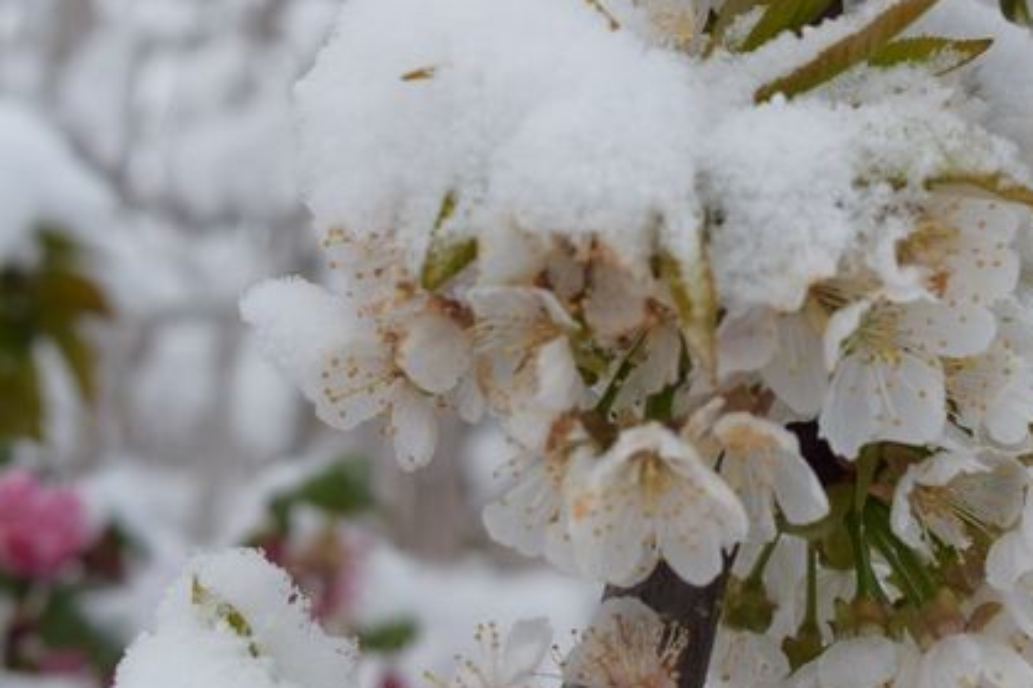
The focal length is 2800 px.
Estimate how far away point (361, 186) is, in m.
0.434
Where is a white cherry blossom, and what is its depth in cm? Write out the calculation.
Pixel: (652, 511)
Endpoints: (570, 506), (745, 516)
Apparent span = sqrt((745 - 570)^2 + (516 - 506)^2) = 175 px
Physical span: about 2.6 cm
Distance = focal length * physical span / apparent span = 2800 * 2.6 / 175 = 41.6 cm
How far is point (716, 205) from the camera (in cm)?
42.3
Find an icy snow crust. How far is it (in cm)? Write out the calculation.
Pixel: (590, 97)
Endpoints: (338, 23), (1009, 166)
Apparent span = sqrt((1009 - 338)^2 + (166 - 23)^2) = 686 px
Physical span: about 10.6 cm
Distance = focal length * physical span / apparent span = 2800 * 10.6 / 686 = 43.3 cm
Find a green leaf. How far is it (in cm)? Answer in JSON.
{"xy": [859, 45], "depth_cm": 43.2}
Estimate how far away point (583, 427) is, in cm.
41.9
